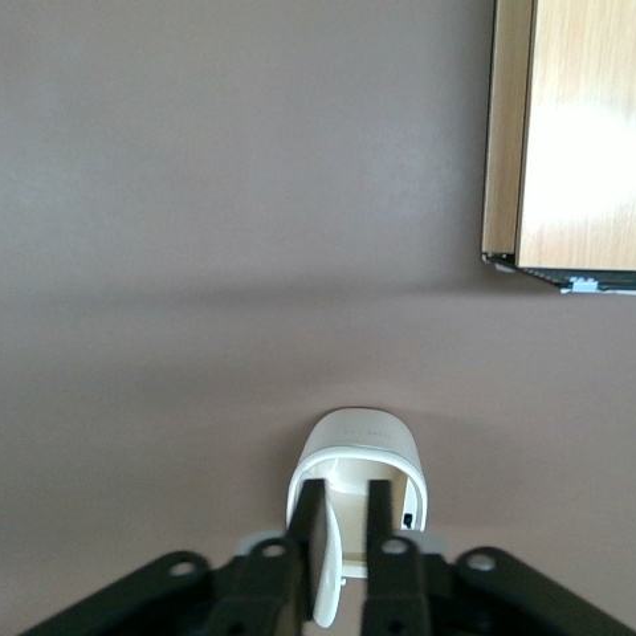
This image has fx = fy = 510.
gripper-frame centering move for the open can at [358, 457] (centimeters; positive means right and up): -1.5, -11.5
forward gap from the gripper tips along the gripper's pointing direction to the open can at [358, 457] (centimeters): 30.5
